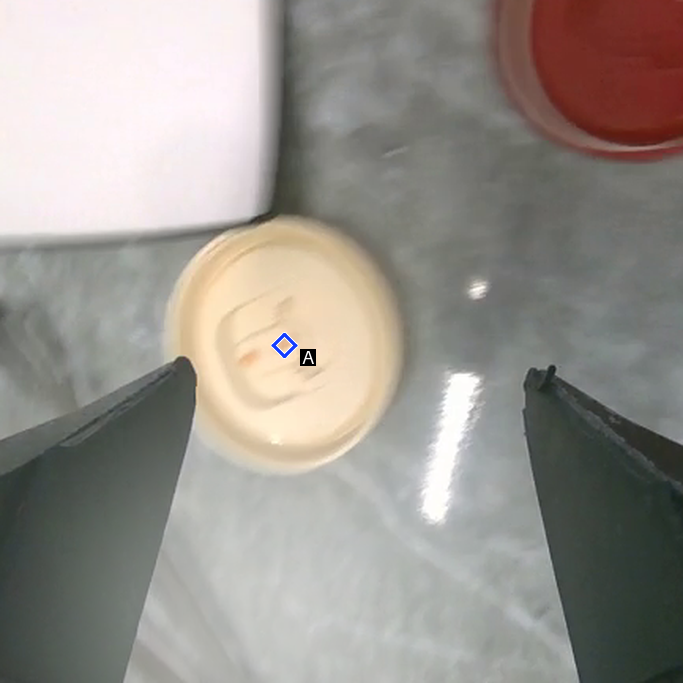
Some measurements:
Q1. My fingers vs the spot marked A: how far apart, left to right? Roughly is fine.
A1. Left 42 millimetres.

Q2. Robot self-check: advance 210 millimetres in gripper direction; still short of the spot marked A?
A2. No.

